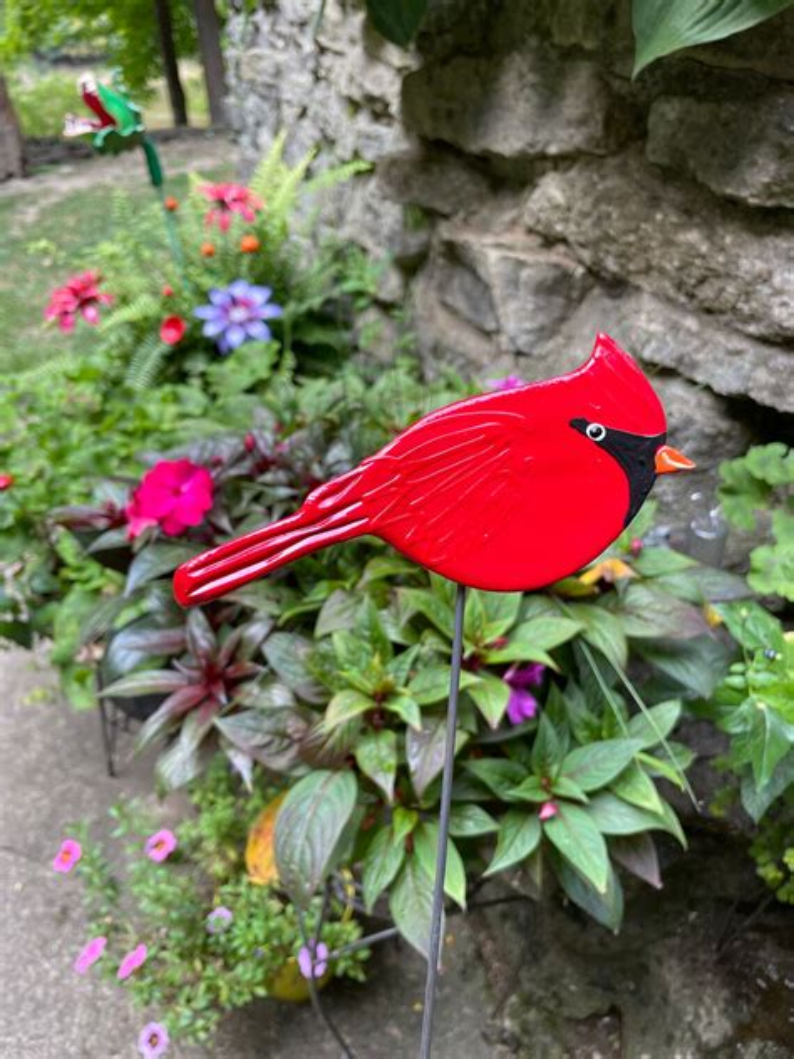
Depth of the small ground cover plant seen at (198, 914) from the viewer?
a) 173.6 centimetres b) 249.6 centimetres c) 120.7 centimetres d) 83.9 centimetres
d
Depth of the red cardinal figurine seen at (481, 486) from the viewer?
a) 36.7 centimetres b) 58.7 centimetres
b
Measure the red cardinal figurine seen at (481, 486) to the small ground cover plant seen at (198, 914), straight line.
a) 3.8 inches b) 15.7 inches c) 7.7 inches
b
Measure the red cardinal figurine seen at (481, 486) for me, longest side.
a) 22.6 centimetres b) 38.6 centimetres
a
